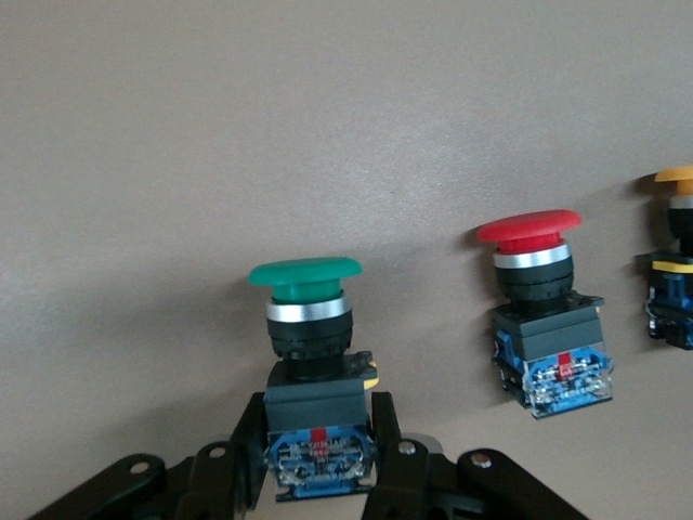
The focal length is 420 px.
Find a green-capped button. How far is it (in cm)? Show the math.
Pixel: (306, 281)
Opposite edges: (303, 259), (308, 303)
Size in pixels = √((308 - 303)² + (303 - 259)²) = 44 px
Real size ≈ 1.4 cm
Distance = focal length × real size / size in pixels = 420 × 1.4 / 44 = 13.4 cm
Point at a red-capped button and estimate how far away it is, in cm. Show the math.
Pixel: (531, 232)
Opposite edges: (483, 240), (578, 224)
Size in pixels = √((578 - 483)² + (240 - 224)²) = 96 px
Real size ≈ 3.5 cm
Distance = focal length × real size / size in pixels = 420 × 3.5 / 96 = 15.3 cm
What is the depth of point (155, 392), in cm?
17.8
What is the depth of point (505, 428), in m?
0.19
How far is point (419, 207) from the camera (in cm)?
18.2
